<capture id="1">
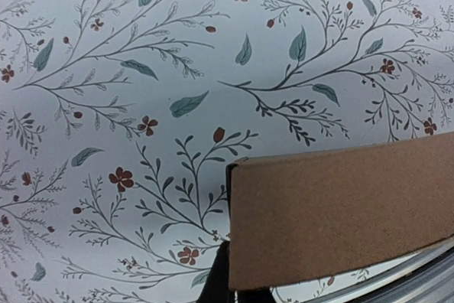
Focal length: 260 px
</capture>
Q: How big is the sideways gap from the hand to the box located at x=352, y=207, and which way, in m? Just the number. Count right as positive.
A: 0.037
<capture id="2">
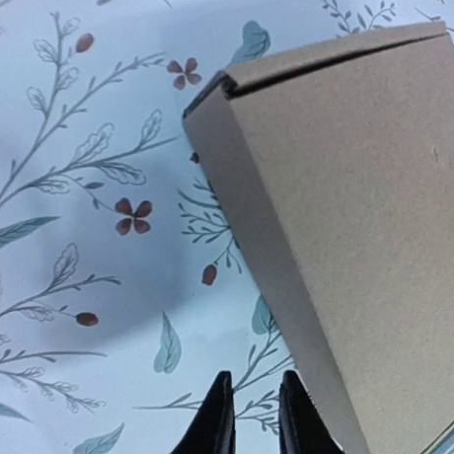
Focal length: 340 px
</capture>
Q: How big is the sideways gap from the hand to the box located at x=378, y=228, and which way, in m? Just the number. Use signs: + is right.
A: 0.034
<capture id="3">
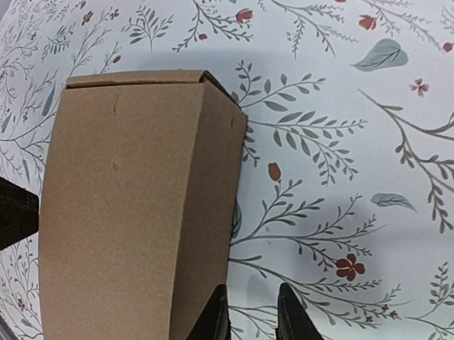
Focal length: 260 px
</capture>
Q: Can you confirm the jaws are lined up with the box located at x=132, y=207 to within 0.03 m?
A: No
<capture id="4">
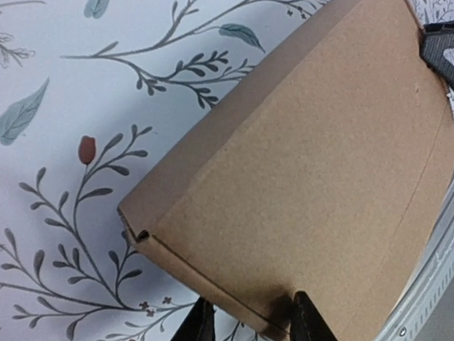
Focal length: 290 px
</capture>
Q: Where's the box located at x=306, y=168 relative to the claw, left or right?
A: right
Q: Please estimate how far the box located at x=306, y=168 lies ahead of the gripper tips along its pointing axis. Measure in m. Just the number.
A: 0.025
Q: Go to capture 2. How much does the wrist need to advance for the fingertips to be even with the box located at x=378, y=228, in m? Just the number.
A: 0.019
